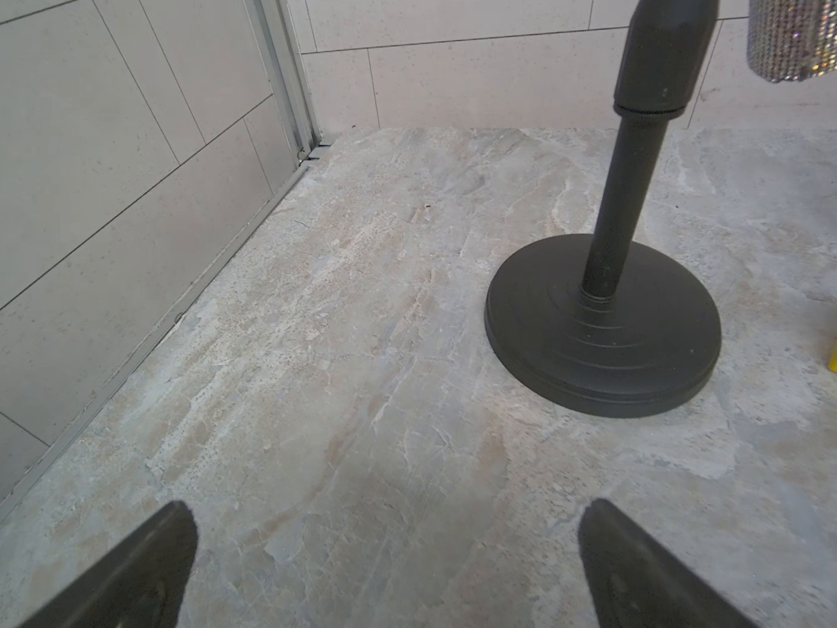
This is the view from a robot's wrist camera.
Compared with the jaws, the microphone stand at (601, 320) is off to the right.
In camera coordinates, the microphone stand at (601, 320) has a depth of 0.196 m.
